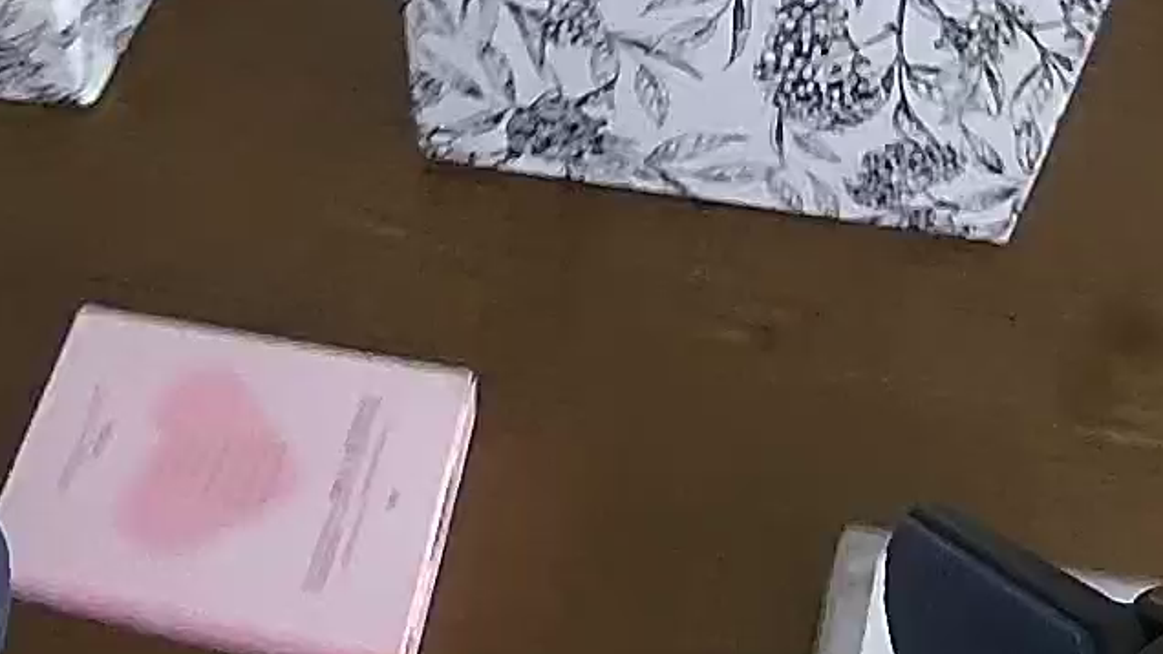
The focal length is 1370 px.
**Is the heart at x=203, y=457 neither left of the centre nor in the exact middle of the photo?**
No.

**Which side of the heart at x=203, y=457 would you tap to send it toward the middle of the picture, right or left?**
Left.

